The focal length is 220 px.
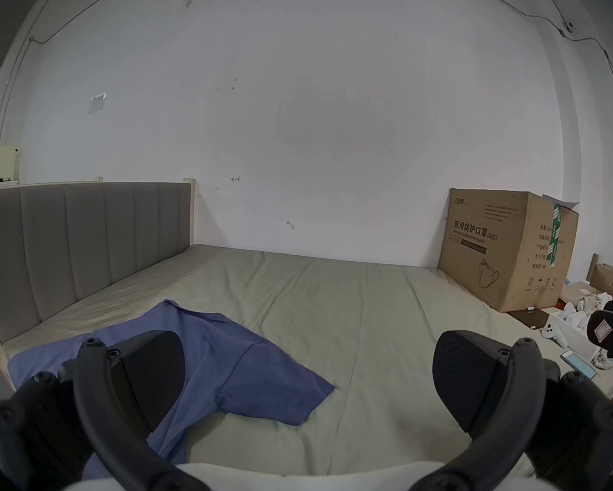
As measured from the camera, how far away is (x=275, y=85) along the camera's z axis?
104.4cm

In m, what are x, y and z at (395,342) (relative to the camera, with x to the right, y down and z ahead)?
(0.234, 0.261, 0.534)

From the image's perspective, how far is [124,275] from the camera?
673 mm

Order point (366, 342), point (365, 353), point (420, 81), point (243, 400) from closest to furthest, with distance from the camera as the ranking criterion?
point (243, 400) → point (365, 353) → point (366, 342) → point (420, 81)

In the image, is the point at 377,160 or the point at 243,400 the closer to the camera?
the point at 243,400

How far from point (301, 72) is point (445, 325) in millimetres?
1393

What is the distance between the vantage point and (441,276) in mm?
1091

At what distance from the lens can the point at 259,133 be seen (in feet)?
3.669

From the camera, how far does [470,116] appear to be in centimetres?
101.2

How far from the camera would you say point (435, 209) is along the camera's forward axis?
1.186 meters

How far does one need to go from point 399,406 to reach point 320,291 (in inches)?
20.63

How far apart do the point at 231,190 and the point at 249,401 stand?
3.596ft

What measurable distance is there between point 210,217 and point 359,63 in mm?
1269

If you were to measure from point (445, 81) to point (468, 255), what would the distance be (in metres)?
1.073

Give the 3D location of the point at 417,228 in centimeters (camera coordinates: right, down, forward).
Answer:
(65.1, -9.3, 121.7)

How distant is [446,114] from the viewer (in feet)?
3.379

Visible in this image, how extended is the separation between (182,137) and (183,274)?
2.843 feet

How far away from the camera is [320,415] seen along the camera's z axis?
31.7 centimetres

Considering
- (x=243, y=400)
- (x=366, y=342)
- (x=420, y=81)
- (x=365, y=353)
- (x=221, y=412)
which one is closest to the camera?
(x=221, y=412)

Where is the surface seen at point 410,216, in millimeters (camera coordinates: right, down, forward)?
(604, -161, 1202)

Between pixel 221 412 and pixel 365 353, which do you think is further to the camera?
pixel 365 353

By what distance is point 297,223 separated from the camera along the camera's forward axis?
1233mm
